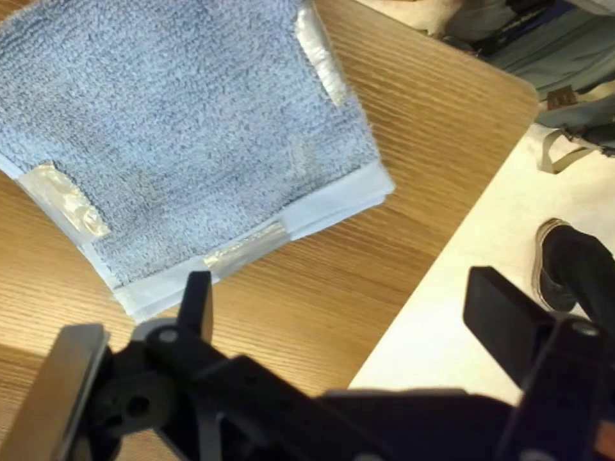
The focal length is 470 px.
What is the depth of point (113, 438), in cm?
11.0
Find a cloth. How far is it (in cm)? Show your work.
Position in the image: (158, 98)
Endpoints: (27, 191), (307, 53)
Size in the image = √((307 - 27)² + (191 - 53)²) = 312 px
Actual size ≈ 16.6 cm
Depth = focal length · actual size / size in the image = 470 · 16.6 / 312 = 25.0 cm
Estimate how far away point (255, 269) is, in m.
0.311
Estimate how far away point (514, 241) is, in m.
1.144
